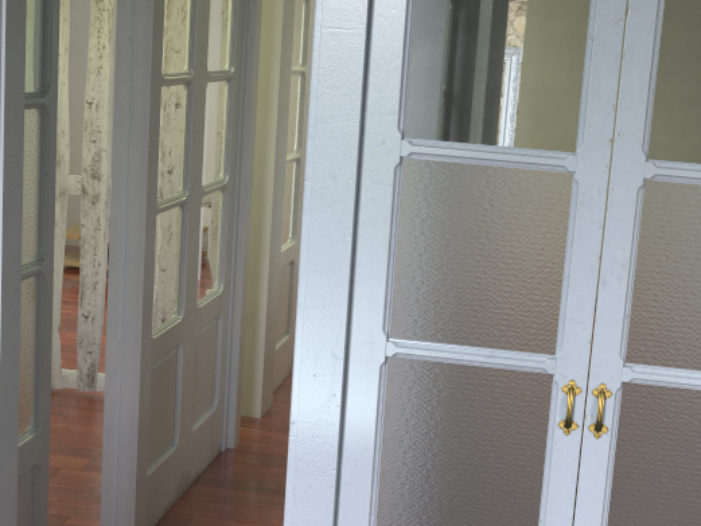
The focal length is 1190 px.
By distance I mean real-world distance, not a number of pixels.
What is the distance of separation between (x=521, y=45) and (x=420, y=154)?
1.00 feet

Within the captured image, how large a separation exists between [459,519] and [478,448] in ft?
0.56

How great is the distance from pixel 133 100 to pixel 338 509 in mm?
1689

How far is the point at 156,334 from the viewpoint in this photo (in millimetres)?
4240

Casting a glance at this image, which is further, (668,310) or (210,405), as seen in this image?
(210,405)

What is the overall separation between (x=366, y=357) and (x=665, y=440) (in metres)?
0.66

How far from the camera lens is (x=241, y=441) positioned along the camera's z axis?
5.34 metres

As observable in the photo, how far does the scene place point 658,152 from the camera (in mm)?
2389

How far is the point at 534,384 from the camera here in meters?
2.52

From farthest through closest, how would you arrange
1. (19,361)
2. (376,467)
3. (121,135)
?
(121,135), (19,361), (376,467)

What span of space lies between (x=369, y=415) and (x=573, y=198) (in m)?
0.64

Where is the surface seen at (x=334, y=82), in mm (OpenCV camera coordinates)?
(-32, -372, 2462)

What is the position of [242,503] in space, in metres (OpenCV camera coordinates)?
(-0.41, 0.93, 4.66)

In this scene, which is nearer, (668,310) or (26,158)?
(668,310)

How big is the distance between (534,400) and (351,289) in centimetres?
46

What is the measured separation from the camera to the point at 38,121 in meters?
3.07

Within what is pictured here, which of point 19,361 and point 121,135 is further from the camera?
point 121,135

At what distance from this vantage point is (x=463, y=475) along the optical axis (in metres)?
2.59

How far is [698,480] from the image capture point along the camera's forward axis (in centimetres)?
249

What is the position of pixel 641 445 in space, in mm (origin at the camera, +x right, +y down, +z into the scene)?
(618, 390, 2503)

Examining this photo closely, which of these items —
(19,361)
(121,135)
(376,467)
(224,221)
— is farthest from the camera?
(224,221)

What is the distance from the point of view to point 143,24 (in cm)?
376

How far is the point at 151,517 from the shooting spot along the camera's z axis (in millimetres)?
4364
